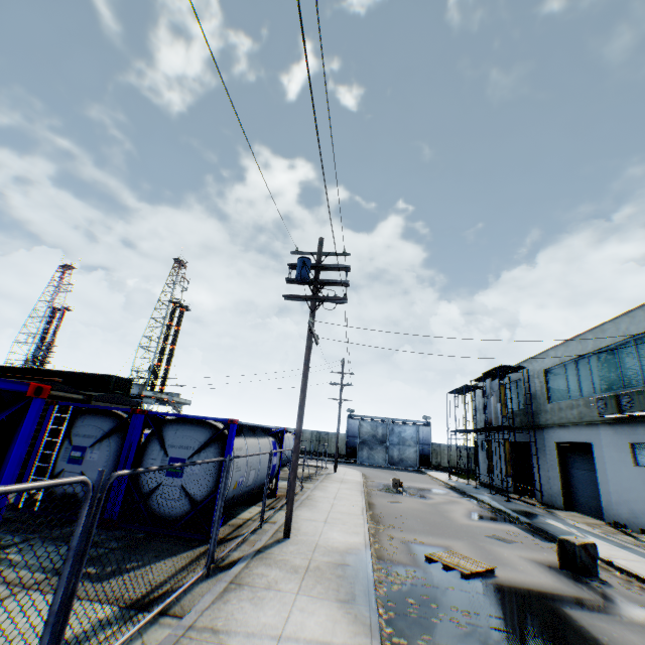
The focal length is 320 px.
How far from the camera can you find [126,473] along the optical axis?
12.8 feet

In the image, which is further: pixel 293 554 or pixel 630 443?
pixel 630 443

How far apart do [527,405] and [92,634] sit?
2773 cm

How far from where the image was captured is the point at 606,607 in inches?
288

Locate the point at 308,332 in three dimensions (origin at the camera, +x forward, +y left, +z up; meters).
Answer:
(11.13, 0.47, -0.33)

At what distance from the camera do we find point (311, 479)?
2175 centimetres

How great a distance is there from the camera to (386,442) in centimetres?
4456

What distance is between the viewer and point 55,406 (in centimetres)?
998

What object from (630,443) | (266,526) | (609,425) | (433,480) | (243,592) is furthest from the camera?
(433,480)

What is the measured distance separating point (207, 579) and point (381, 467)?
3894cm

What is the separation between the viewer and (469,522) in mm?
14539

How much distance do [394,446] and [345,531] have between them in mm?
36637

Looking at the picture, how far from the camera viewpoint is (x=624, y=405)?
1473 centimetres

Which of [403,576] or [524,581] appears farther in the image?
[524,581]

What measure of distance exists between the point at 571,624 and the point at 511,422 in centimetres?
2353

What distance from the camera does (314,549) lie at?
8.43 m

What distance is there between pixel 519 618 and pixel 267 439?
374 inches

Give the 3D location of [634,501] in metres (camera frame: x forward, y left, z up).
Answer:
(14.93, -14.44, -8.28)

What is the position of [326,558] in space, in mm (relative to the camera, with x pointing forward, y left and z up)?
(7891, -86, -5782)

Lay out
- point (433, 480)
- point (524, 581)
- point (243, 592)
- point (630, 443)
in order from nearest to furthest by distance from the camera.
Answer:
1. point (243, 592)
2. point (524, 581)
3. point (630, 443)
4. point (433, 480)

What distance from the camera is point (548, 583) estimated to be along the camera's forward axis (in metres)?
8.40

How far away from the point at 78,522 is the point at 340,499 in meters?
14.4

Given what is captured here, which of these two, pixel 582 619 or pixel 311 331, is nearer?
pixel 582 619
